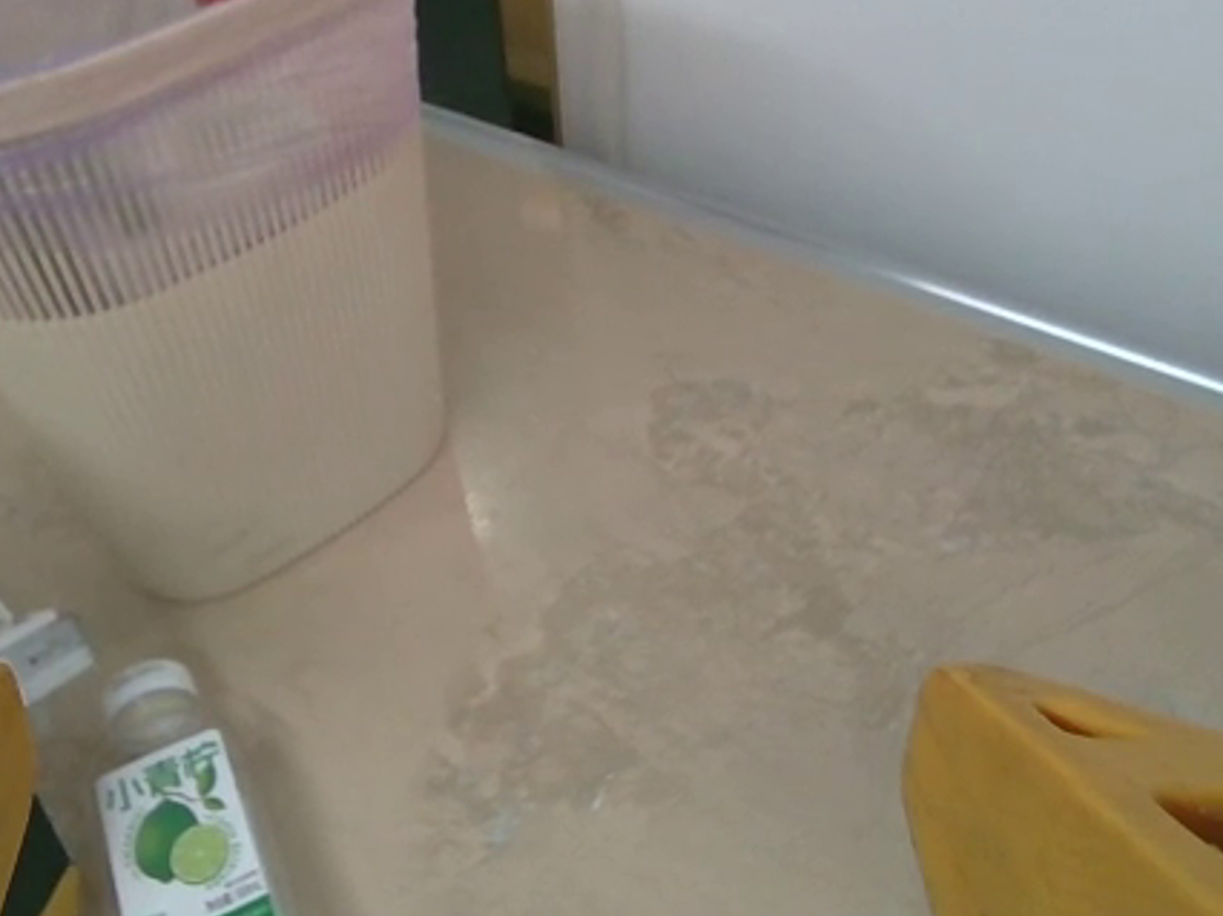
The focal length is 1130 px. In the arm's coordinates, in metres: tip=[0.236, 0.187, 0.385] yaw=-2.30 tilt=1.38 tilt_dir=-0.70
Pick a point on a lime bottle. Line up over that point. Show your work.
Lime bottle: at (193, 882)
Where the gripper would land: below the image
Gap right in the image ≈ -0.140 m
Gap up in the image ≈ 0.146 m
Image right, in the arm's axes = (cos(yaw), sin(yaw)) = (cos(-2.30), sin(-2.30)) = (-0.666, -0.746)
Image up, in the arm's axes = (-sin(yaw), cos(yaw)) = (0.746, -0.666)
Move = gap right × image right + gap up × image up = -0.140 × (-0.666, -0.746) + 0.146 × (0.746, -0.666) = (0.202, 0.007) m
New position = tip + move = (0.236, 0.187) + (0.202, 0.007) = (0.438, 0.194) m
Length of the move = √(0.202² + 0.007²) = 0.202 m
Lined up already (within 0.02 m)? 0.202 ≥ 0.02, so no
